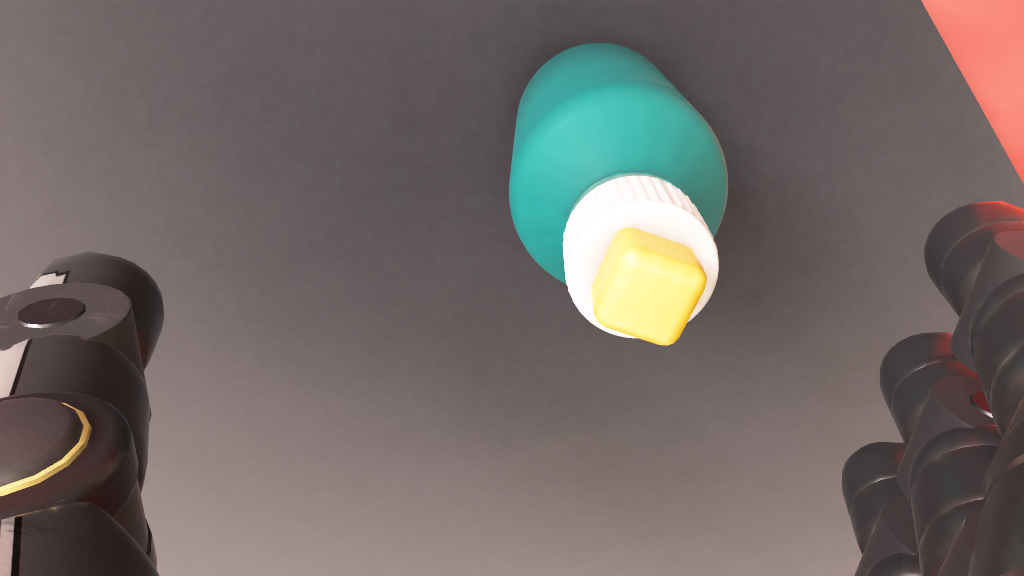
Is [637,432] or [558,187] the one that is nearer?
[558,187]

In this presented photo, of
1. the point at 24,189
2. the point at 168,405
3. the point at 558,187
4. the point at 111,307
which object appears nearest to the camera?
the point at 111,307

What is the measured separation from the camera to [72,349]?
118 mm

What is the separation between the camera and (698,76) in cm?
23.0

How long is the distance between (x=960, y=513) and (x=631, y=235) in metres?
0.07

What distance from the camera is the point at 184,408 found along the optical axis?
0.964ft

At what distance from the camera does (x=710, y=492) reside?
0.30m

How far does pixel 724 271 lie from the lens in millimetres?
260

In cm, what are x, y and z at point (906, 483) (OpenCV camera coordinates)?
(7.6, 3.8, 13.7)

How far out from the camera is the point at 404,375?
0.931 feet

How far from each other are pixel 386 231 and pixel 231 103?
66 millimetres

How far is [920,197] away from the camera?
245mm

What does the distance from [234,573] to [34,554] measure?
0.945ft

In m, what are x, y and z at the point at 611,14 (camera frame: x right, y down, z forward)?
(0.031, -0.085, 0.222)

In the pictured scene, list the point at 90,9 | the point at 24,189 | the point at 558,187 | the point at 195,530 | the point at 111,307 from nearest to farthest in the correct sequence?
the point at 111,307 → the point at 558,187 → the point at 90,9 → the point at 24,189 → the point at 195,530

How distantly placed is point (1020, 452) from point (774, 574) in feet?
0.93

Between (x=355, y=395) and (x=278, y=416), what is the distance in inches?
1.37

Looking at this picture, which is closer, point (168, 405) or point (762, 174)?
point (762, 174)

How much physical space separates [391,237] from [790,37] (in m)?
0.15

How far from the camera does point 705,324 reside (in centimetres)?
27.0

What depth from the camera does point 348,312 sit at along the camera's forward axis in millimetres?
272

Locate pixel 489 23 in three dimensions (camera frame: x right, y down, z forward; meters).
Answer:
(-0.007, -0.083, 0.225)
